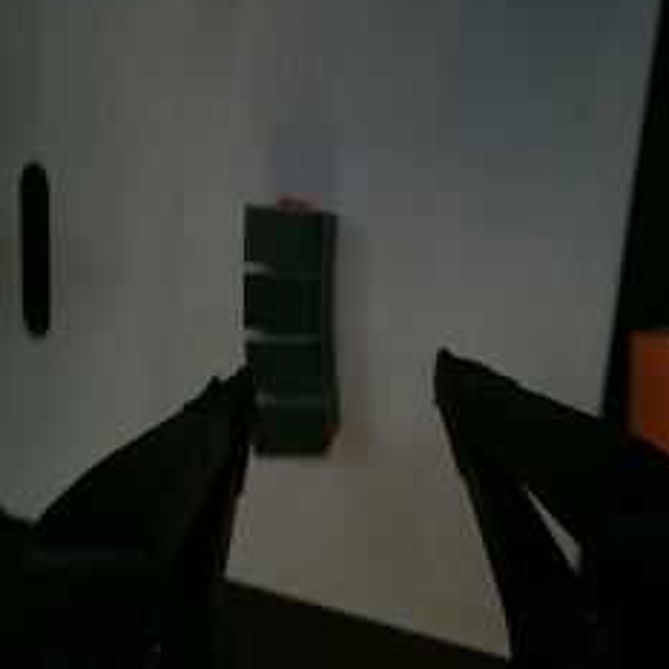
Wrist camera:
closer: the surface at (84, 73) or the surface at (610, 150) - the surface at (610, 150)
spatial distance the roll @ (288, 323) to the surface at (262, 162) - 0.071 m
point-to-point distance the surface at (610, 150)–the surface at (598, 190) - 0.013 m
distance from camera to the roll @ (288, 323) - 0.207 m
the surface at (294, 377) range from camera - 0.209 m
